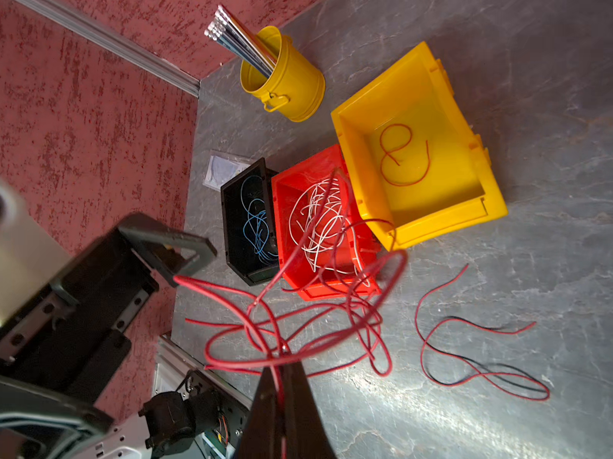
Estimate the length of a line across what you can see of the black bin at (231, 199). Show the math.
Physical size ≈ 19.6 cm
Opposite edges: (247, 167), (251, 285)
Size in the image = √((251 - 247)² + (285 - 167)²) = 118 px
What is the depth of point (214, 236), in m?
0.630
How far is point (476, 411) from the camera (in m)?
0.270
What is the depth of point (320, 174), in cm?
39.0
